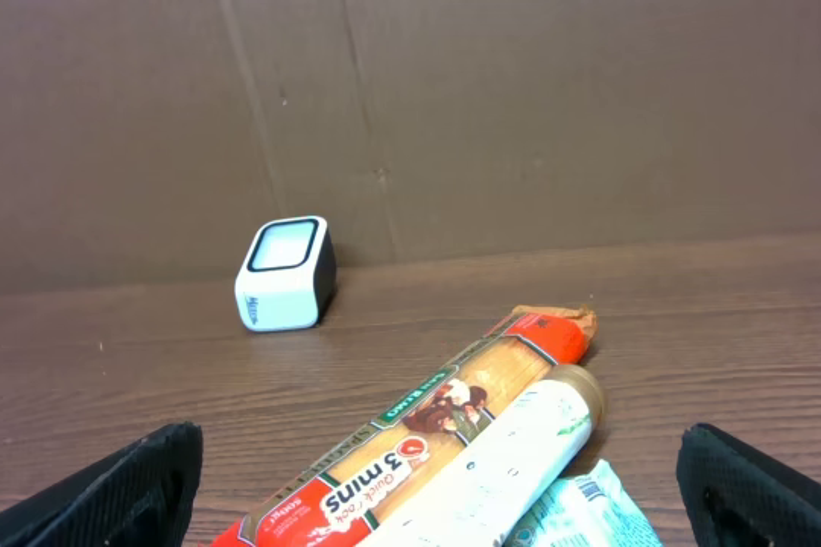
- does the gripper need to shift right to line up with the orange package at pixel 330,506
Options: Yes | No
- No
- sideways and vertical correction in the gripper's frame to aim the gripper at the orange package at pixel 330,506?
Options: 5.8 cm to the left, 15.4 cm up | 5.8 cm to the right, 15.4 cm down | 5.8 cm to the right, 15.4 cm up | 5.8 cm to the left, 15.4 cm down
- 5.8 cm to the left, 15.4 cm down
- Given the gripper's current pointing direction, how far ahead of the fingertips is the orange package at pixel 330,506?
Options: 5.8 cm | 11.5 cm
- 11.5 cm
